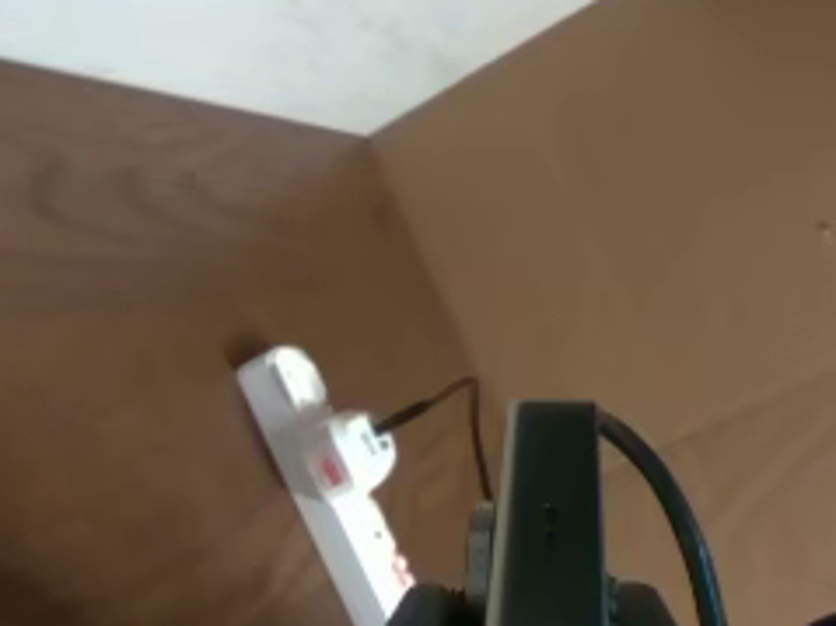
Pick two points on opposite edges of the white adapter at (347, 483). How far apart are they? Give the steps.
Real size ~ 6.5 cm
Opposite edges: (299, 507), (394, 461)
Size in the image = sqrt((394 - 299)**2 + (507 - 461)**2) = 106 px
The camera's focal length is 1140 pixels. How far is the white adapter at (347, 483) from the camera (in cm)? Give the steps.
Distance = focal length * real size / size in the image = 1140 * 6.5 / 106 = 69.9 cm
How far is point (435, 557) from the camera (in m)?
0.866
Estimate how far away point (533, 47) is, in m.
1.113
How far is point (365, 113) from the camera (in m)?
1.094
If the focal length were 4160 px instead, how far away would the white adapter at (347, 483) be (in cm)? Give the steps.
Distance = focal length * real size / size in the image = 4160 * 6.5 / 106 = 255.1 cm
